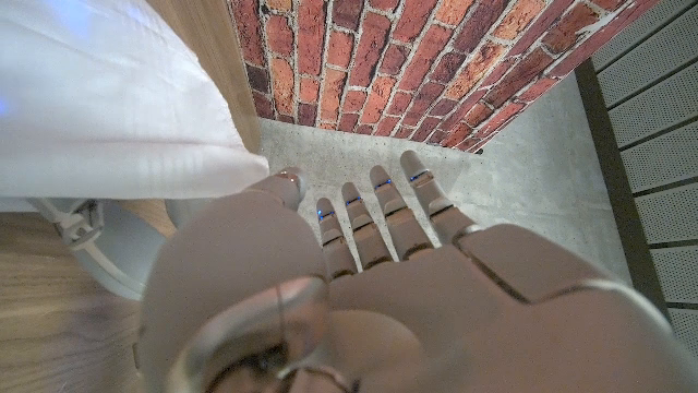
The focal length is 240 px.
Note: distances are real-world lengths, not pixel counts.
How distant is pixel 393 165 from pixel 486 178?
1.369 feet

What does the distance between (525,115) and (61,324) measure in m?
1.543

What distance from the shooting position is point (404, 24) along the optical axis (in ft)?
1.683

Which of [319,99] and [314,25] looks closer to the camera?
[314,25]

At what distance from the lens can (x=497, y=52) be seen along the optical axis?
573 millimetres

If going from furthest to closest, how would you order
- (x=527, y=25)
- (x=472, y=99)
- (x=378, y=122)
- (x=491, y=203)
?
(x=491, y=203) > (x=378, y=122) > (x=472, y=99) > (x=527, y=25)

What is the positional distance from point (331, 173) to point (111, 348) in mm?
727

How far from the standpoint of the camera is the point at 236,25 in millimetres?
535

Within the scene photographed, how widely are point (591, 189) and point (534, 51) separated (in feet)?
3.042

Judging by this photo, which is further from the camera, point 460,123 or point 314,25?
point 460,123

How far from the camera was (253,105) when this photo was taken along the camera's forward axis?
75.2 centimetres

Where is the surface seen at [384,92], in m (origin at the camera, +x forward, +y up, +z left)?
(0.695, 0.290, -0.117)

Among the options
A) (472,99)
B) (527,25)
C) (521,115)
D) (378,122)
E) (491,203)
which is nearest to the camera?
(527,25)

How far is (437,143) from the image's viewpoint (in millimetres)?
951

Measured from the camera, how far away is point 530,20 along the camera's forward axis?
1.639ft

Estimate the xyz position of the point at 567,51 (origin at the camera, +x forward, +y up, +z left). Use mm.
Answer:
(551, 314, -508)

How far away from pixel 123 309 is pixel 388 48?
643 mm

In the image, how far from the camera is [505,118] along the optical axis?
78.5cm

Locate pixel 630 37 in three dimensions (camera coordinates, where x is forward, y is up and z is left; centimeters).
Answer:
(111.9, 69.7, -132.1)

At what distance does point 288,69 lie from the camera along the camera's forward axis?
2.081ft

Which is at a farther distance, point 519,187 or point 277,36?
point 519,187

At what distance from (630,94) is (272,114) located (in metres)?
1.548

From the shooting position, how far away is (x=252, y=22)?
525 millimetres
